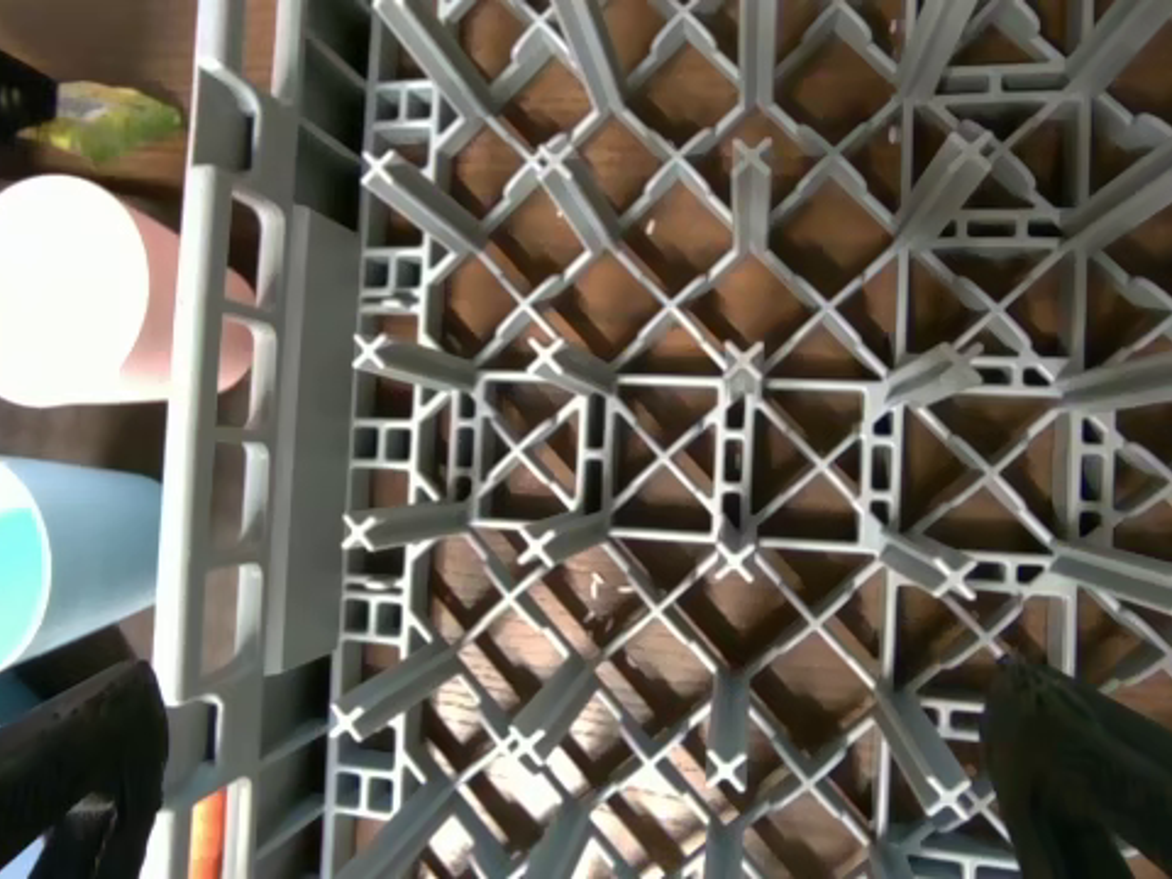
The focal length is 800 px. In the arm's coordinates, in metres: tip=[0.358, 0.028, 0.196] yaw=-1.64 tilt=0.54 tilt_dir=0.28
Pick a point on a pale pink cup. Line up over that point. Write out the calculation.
Pale pink cup: pixel (64, 260)
Going straight down, the gripper lands at: (690, 572)
Offset right in the picture ~ -0.199 m
Offset up in the picture ~ 0.103 m
Picture right, in the arm's axes = (cos(yaw), sin(yaw)) = (cos(-1.64), sin(-1.64)) = (-0.069, -0.998)
Picture up, in the arm's axes = (-sin(yaw), cos(yaw)) = (0.998, -0.069)
Move = offset right * picture right + offset up * picture up = -0.199 * (-0.069, -0.998) + 0.103 * (0.998, -0.069) = (0.117, 0.191) m
Target = tip + move = (0.358, 0.028) + (0.117, 0.191) = (0.475, 0.219) m
Distance to move = sqrt(0.117**2 + 0.191**2) = 0.224 m
Lined up to begin with (within 0.02 m)? 0.224 >= 0.02, so no
